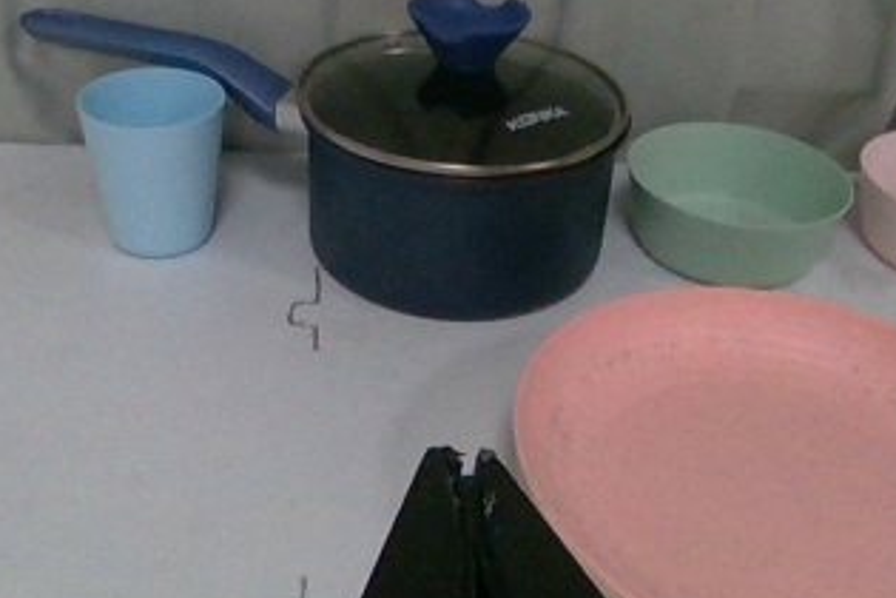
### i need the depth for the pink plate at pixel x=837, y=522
44.0 cm

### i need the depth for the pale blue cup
61.8 cm

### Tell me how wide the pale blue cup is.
6.2 cm

